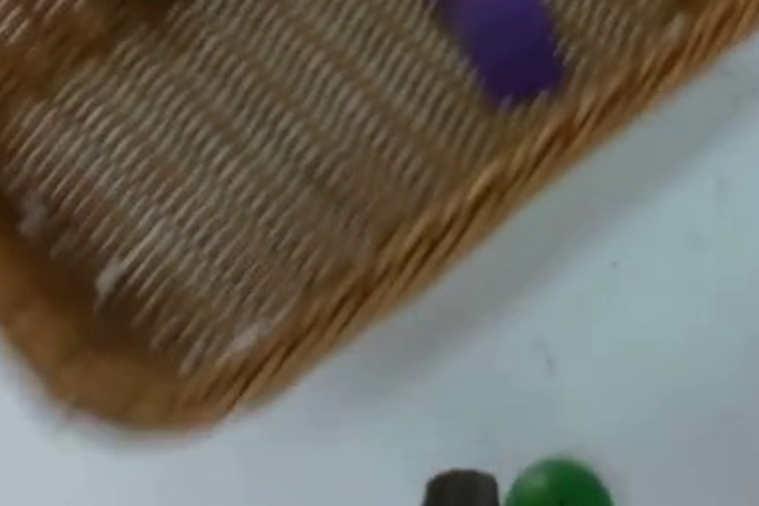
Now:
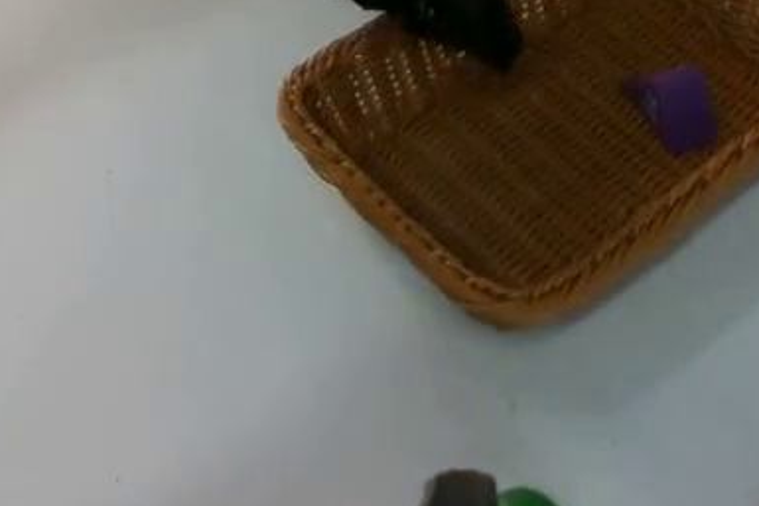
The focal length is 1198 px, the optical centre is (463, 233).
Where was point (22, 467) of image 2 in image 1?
[21, 441]
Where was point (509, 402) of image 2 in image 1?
[544, 359]
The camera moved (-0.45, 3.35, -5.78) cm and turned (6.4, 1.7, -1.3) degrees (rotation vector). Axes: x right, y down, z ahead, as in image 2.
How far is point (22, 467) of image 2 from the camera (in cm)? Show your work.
Match in image 1: (21, 441)
Lens distortion: small
With the camera's turn undone = (21, 441) rotated by (-6.4, -1.7, 1.3) degrees = (-38, 574)
Disparity in y = 574 - 467 = 107 px
Pixels from centre = 574 - 233 = 341 px
Depth = (focal length * move down - pixels from centre * move ahead) / disparity = (1198 * 3.35 - 341 * (-5.78)) / 107 = (4013.3 - (-1970.98)) / 107 = 5984.28 / 107 = 55.9 cm
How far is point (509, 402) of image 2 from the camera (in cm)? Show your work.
Match in image 1: (544, 359)
Lens distortion: small
With the camera's turn undone = (544, 359) rotated by (-6.4, -1.7, 1.3) degrees = (505, 498)
Disparity in y = 498 - 402 = 96 px
Pixels from centre = 498 - 233 = 265 px
Depth = (focal length * move down - pixels from centre * move ahead) / disparity = (1198 * 3.35 - 265 * (-5.78)) / 96 = (4013.3 - (-1531.7)) / 96 = 5545 / 96 = 57.8 cm
